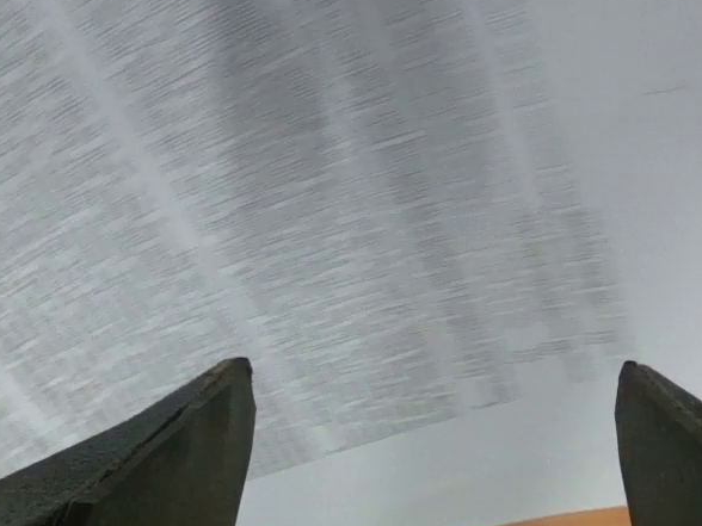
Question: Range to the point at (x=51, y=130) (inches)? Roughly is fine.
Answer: 8 inches

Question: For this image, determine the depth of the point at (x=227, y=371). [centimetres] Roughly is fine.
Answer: 14 centimetres

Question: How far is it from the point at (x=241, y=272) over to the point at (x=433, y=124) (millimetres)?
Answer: 65 millimetres

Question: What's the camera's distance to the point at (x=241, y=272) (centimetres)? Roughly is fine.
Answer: 21 centimetres

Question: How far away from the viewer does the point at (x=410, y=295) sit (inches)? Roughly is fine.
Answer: 8 inches

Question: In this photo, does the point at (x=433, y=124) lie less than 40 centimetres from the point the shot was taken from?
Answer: yes

